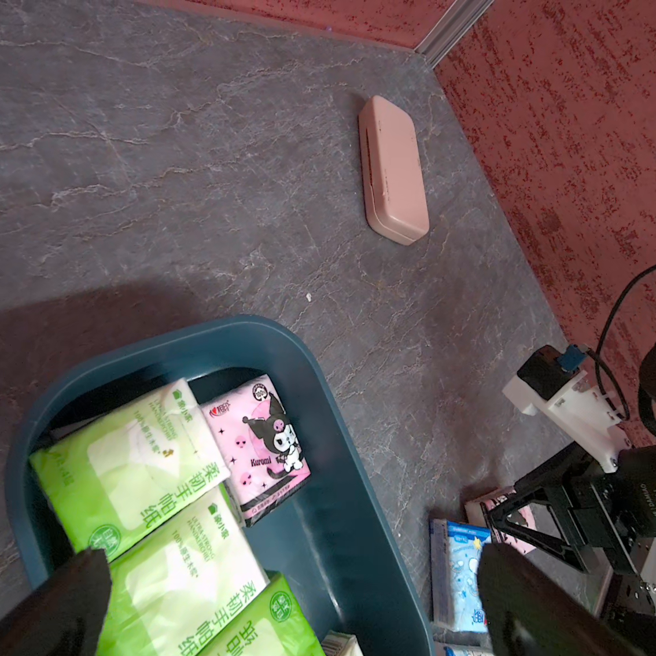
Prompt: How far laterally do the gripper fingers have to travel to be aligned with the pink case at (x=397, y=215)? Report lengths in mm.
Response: 107 mm to the right

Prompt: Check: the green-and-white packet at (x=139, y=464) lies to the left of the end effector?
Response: Yes

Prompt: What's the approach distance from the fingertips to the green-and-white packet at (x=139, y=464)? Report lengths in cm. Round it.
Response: 7 cm

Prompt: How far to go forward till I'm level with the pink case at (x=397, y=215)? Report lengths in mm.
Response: 357 mm

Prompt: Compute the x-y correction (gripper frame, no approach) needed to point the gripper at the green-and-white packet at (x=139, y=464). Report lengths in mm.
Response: 71 mm to the left, 38 mm down

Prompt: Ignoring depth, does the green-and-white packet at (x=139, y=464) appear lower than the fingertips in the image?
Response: No

